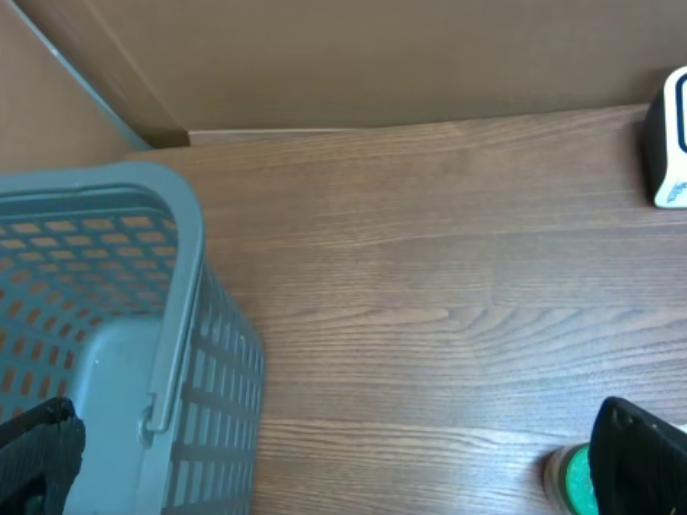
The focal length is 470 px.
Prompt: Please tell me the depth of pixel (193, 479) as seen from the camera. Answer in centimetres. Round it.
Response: 30

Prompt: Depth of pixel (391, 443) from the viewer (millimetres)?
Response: 475

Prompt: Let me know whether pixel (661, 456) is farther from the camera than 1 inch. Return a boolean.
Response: true

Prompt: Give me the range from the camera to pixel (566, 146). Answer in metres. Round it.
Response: 0.58

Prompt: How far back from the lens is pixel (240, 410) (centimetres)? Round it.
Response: 42

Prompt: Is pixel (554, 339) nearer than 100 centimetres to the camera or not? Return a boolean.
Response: true

